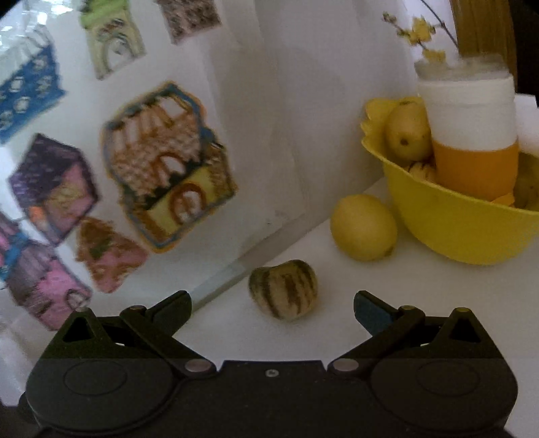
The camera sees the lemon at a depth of 0.188 metres.
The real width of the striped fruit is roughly 0.049 metres.
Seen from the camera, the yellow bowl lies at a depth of 0.145 metres.
